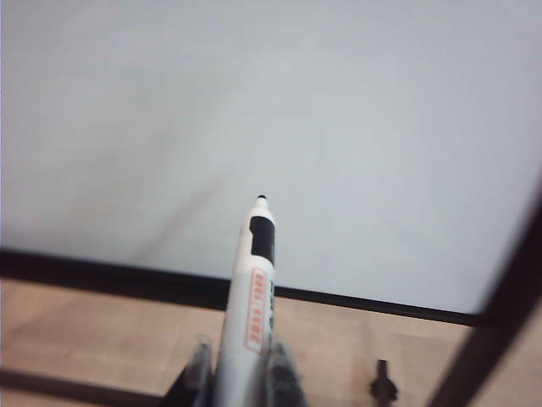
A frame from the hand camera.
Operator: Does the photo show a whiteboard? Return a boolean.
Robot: true
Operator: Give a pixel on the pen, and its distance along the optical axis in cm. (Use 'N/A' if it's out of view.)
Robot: (255, 287), 12.2 cm
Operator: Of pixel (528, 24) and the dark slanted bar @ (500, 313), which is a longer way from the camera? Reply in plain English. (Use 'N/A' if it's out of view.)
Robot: Given pixel (528, 24) and the dark slanted bar @ (500, 313), the farther one from the lens is the dark slanted bar @ (500, 313).
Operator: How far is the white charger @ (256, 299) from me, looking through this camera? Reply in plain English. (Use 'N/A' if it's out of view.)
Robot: N/A
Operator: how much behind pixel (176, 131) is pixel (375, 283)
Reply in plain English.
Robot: The additional distance from the camera to pixel (375, 283), beyond pixel (176, 131), is 6.9 cm.
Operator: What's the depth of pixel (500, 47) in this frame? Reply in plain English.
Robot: The z-distance from the camera to pixel (500, 47) is 21.3 cm.
